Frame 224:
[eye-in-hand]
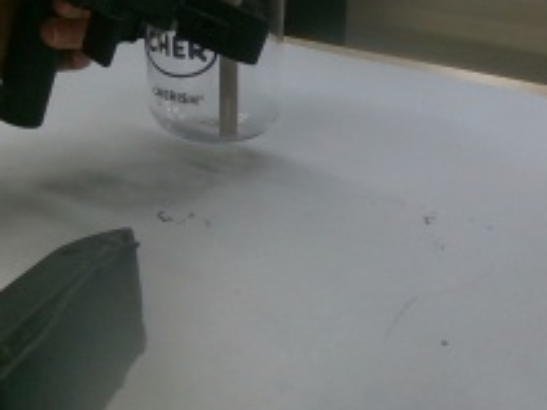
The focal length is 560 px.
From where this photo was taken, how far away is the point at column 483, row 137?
Roughly 354 mm from the viewpoint.
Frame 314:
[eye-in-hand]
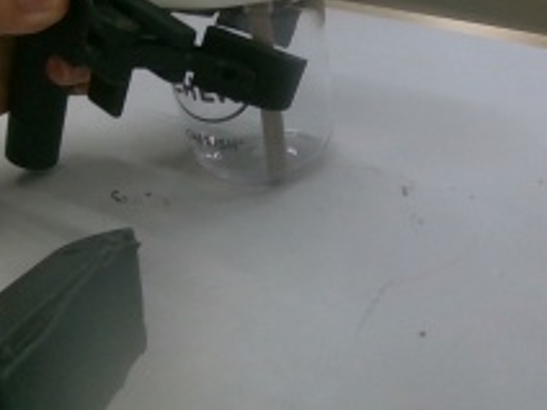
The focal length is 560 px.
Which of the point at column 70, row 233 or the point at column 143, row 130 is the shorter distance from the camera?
The point at column 70, row 233 is nearer.
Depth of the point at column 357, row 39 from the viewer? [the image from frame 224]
Roughly 1758 mm.
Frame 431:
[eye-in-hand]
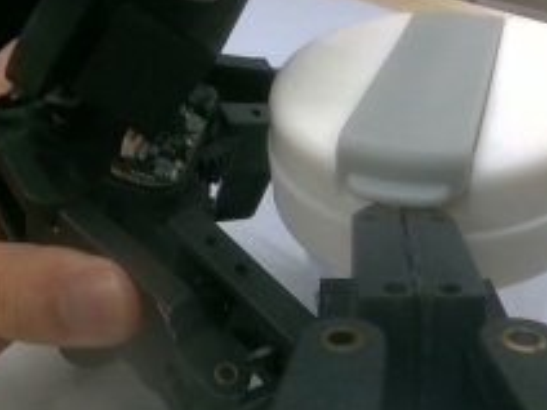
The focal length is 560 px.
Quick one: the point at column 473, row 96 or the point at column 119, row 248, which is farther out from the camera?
That would be the point at column 119, row 248.
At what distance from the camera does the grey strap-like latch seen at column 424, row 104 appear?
Looks like 96 mm.
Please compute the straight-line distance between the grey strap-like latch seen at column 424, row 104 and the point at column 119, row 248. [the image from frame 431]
It comes to 68 mm.
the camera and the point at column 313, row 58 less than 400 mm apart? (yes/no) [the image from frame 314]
Yes.
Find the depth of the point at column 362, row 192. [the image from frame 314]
252 mm, roughly.
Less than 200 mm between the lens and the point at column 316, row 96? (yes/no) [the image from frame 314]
No.
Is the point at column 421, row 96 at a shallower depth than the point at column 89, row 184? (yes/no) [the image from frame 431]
Yes.
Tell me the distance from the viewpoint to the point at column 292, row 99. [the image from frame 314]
It's roughly 232 mm from the lens.
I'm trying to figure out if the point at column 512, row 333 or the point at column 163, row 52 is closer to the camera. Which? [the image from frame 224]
The point at column 512, row 333 is nearer the lens.
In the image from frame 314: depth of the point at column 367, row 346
I'd estimate 176 mm.
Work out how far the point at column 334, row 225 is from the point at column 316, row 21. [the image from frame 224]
Best guess: 1133 mm.
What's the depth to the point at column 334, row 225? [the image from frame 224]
Close to 270 mm.
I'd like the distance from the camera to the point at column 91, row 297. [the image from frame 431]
Estimated at 114 mm.
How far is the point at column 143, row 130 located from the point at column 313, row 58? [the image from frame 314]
Roughly 128 mm.
